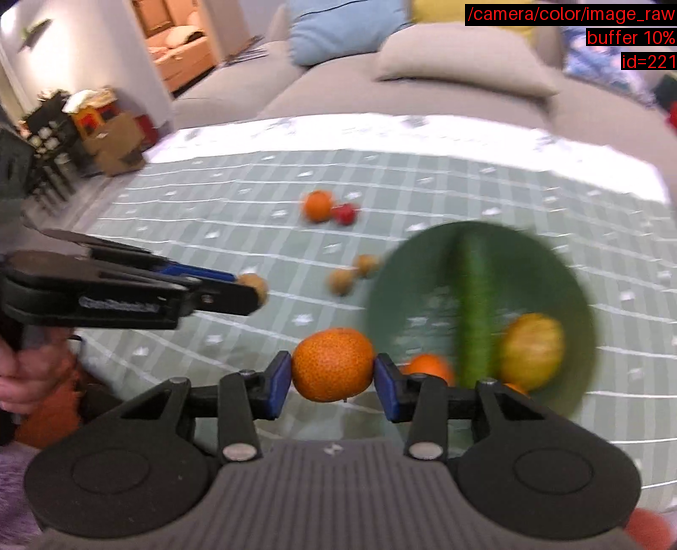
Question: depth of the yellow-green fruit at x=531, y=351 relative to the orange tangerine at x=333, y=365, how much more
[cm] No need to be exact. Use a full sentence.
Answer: Along the optical axis, the yellow-green fruit at x=531, y=351 is offset behind the orange tangerine at x=333, y=365 by 7 centimeters.

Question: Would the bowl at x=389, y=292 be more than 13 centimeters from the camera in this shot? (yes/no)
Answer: yes

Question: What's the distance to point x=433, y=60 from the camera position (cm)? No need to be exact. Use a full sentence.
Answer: The z-distance from the camera to point x=433, y=60 is 58 centimeters.

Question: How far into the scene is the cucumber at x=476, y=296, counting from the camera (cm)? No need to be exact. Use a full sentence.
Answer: From the lens, the cucumber at x=476, y=296 is about 24 centimeters away.

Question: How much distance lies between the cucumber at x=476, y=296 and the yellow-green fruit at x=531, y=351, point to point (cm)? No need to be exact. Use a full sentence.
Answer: The distance separating the cucumber at x=476, y=296 and the yellow-green fruit at x=531, y=351 is roughly 7 centimeters.

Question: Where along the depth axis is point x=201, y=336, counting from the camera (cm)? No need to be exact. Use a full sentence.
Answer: The depth of point x=201, y=336 is 35 centimeters.

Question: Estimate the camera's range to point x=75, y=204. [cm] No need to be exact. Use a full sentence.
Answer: The depth of point x=75, y=204 is 183 centimeters.

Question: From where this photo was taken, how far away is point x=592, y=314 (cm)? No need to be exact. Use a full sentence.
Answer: In camera coordinates, point x=592, y=314 has a depth of 19 centimeters.

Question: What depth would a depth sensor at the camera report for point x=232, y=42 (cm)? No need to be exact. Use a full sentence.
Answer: From the lens, point x=232, y=42 is about 213 centimeters away.

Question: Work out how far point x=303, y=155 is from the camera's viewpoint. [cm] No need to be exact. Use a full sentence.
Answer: Seen from the camera, point x=303, y=155 lies at a depth of 53 centimeters.

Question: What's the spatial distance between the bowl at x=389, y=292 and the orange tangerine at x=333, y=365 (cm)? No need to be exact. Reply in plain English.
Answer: Straight-line distance, the bowl at x=389, y=292 to the orange tangerine at x=333, y=365: 15 centimeters.

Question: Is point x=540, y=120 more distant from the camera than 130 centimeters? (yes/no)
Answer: no

